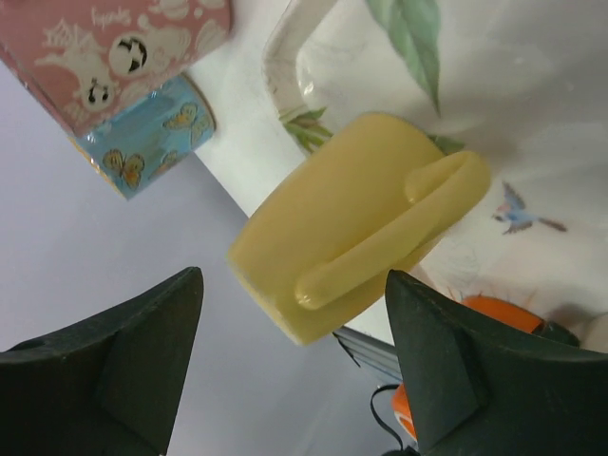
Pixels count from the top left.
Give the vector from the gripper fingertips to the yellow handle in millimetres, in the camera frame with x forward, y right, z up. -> -6, 57, 33
